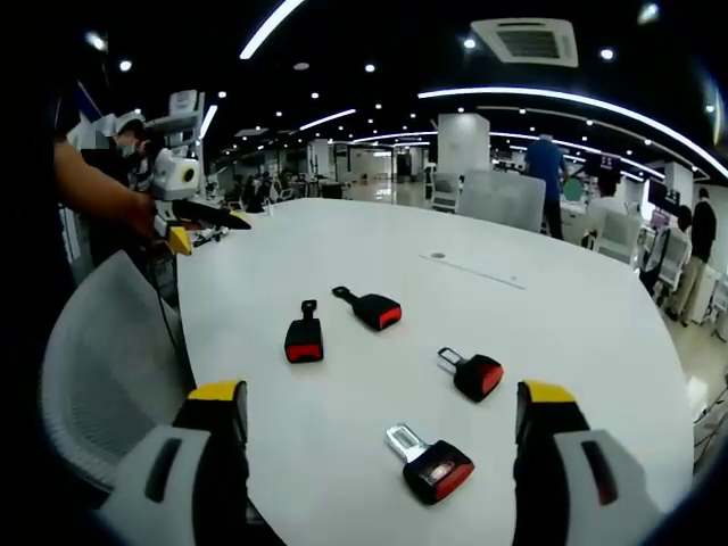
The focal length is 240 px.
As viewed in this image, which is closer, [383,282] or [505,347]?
[505,347]

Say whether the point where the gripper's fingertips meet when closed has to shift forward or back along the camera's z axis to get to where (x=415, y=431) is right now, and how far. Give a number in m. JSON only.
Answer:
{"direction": "forward", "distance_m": 0.079}

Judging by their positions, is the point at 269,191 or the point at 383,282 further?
the point at 269,191

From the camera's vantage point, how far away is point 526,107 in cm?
342.5

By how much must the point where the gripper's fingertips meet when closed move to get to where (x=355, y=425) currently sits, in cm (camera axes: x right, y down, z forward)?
(-2.2, 8.8, 8.7)

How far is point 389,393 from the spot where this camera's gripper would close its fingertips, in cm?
14.4

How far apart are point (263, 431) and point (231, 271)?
0.50 m

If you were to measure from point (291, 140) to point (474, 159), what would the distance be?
16.084 feet

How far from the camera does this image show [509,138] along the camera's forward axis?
16.924ft

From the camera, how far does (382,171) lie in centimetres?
592.2

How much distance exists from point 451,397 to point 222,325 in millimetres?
377

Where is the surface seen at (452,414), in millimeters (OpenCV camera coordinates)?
(84, 145, 218)

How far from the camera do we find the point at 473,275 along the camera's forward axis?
0.52 metres

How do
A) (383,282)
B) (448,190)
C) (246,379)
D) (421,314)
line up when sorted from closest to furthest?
(246,379) → (421,314) → (383,282) → (448,190)

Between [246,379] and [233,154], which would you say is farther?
[233,154]

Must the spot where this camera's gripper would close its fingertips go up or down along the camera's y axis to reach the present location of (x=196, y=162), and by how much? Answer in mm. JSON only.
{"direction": "up", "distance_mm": 249}

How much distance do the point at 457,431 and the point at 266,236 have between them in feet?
2.94

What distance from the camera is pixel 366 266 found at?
574 millimetres

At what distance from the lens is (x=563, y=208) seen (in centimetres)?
212.1

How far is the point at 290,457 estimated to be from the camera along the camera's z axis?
6.82 inches

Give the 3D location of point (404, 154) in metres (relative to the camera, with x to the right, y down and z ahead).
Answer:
(0.830, -3.348, 5.795)

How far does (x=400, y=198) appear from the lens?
5429 mm

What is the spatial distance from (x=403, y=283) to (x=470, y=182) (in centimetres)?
94.9

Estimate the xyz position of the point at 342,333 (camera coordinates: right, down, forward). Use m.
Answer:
(-0.045, 0.082, 0.351)

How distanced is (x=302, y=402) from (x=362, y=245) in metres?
0.54

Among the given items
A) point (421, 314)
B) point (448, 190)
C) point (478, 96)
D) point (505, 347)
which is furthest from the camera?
point (478, 96)

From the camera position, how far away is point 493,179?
1047 mm
